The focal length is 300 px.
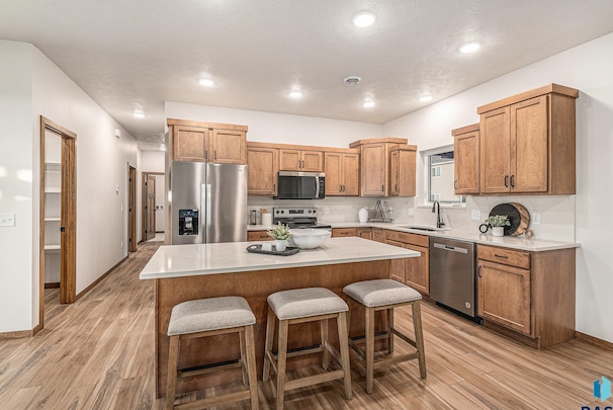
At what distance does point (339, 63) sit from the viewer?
3214 mm

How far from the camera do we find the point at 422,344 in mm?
2180

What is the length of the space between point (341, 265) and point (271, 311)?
0.65 meters

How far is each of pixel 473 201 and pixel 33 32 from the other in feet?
16.1

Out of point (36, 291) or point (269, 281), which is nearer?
point (269, 281)

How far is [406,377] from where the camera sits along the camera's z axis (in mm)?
2234

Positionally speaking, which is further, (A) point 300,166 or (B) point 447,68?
(A) point 300,166

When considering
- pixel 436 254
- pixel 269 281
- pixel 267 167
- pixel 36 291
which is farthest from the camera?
pixel 267 167

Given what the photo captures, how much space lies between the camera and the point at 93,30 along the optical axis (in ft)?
8.46

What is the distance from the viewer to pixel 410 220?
505cm

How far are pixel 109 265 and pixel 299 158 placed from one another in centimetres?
378

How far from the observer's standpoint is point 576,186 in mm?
2928

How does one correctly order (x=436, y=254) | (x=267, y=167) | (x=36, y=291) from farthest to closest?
(x=267, y=167), (x=436, y=254), (x=36, y=291)

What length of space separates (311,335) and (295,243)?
707mm

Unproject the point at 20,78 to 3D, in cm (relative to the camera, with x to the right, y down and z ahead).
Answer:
(-263, -116, 277)

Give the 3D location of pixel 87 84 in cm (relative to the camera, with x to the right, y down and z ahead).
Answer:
(-276, -151, 380)

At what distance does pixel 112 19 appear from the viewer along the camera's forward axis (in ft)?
7.94

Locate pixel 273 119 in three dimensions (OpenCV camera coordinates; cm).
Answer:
(-55, -142, 508)

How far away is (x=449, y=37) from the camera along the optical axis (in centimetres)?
272

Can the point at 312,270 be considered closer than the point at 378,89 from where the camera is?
Yes

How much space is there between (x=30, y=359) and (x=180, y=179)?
2.18 m

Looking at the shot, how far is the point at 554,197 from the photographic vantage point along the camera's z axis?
3.07 meters

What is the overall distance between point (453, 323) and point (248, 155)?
3.43m
